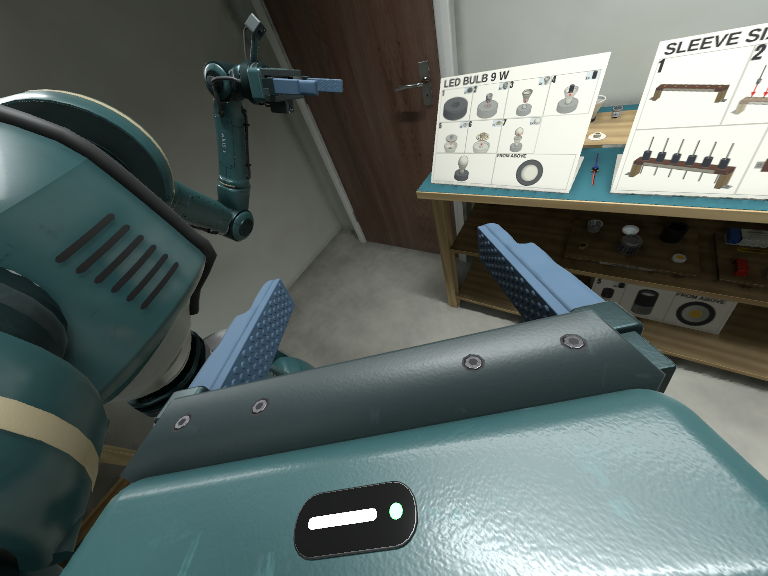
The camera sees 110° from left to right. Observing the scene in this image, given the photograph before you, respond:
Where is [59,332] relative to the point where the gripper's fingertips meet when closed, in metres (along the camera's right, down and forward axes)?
(-0.213, 0.041, 0.027)

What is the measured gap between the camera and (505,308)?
1357 mm

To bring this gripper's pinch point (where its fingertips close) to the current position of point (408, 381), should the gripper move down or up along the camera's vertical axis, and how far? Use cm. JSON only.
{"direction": "down", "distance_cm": 3.1}

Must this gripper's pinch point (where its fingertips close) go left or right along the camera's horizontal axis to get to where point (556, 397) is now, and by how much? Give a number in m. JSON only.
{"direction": "right", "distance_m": 0.034}

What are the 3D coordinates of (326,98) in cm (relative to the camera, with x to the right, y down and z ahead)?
(-29.7, -97.9, 139.0)

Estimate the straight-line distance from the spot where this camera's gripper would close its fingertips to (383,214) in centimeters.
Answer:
176.7

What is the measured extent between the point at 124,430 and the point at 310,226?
164.3cm

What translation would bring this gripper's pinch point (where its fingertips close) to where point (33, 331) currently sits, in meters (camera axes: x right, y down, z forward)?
(-0.206, 0.037, 0.008)

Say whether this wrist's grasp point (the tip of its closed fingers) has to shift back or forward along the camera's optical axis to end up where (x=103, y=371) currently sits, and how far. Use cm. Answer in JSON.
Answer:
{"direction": "forward", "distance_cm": 5.6}

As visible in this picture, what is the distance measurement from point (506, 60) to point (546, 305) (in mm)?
1322

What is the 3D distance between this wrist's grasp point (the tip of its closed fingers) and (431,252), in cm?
179.5

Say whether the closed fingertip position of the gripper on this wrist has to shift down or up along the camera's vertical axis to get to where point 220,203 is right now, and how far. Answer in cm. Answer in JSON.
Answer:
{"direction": "up", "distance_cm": 18.3}

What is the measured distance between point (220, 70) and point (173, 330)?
497 millimetres

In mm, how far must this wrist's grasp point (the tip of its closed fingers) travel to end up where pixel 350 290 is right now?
1767

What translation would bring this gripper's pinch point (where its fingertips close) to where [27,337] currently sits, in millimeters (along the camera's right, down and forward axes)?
(-204, 40, 4)

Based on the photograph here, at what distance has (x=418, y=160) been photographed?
1394 mm

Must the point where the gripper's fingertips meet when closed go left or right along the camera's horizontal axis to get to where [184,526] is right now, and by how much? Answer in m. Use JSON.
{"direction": "left", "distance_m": 0.031}

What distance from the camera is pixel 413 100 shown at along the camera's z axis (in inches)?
46.49

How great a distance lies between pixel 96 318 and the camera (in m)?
0.202

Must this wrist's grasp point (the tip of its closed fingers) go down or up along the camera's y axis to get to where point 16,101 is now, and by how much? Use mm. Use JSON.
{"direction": "up", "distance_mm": 194}
